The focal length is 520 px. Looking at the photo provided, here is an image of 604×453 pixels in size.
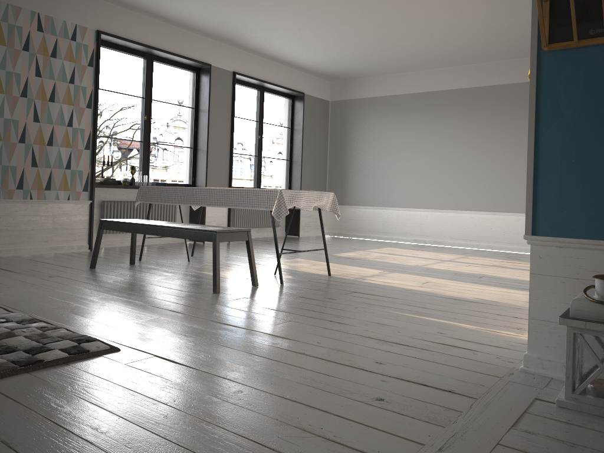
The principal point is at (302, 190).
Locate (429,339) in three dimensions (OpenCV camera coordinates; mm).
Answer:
(671, 784, 2754)

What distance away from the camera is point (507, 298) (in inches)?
160

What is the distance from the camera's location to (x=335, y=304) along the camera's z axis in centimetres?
359

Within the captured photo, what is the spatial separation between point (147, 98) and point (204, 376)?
220 inches

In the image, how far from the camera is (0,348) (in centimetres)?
227

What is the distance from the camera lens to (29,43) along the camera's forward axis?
5581mm

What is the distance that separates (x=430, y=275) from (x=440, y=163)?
4067 mm

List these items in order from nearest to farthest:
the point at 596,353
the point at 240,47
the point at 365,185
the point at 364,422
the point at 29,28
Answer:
1. the point at 364,422
2. the point at 596,353
3. the point at 29,28
4. the point at 240,47
5. the point at 365,185

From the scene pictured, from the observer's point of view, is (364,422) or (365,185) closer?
(364,422)

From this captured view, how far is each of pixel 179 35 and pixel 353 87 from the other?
3.80 m

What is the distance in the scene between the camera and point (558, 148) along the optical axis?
224cm

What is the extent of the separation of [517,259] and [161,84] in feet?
137

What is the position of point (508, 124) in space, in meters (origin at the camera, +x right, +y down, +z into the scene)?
(3.23, -1.04, 8.18)

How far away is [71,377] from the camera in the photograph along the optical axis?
201cm

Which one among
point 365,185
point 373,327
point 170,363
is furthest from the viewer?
point 365,185

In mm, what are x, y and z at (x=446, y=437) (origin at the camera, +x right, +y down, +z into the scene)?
(448, 762, 1614)

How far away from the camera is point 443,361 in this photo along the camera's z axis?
2382 mm

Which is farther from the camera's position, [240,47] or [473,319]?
[240,47]

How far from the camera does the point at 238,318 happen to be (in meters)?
3.07

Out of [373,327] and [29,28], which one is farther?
[29,28]

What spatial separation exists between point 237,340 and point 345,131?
25.2 feet

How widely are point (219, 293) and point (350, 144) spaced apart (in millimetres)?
6472

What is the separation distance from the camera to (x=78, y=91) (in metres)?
6.04
